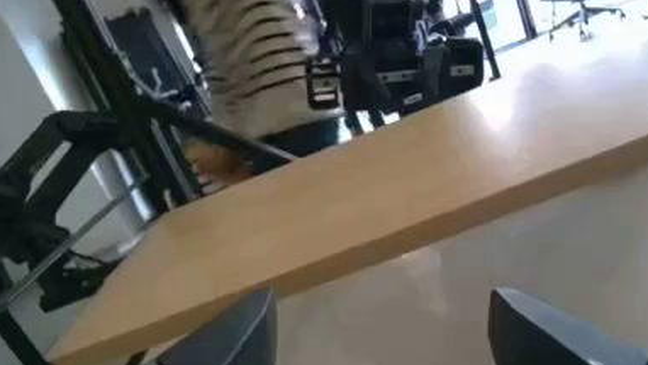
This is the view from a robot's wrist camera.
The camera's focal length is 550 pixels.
(1) How far does the camera sit from the point at <391, 131> (inches)? No need to be exact. Number only.
Solution: 16
(2) Tell me how far into the scene the point at <162, 362> sits, measured from the camera. (in inches) No need to be exact. Number only.
Solution: 3
(3) the point at <596, 97> or the point at <513, 318> nearer to camera
Solution: point at <513, 318>
(4) Need depth of the point at <635, 250> from the camera. (in inches) No need to be exact. Number only.
Solution: 16
(5) Please verify whether the lens is less than 10 inches from the point at <430, 95>. Yes or no?
Solution: No.
(6) Give the depth of the point at <570, 65> relative to the camera. (in inches) No need to be exact. Number only.
Solution: 14
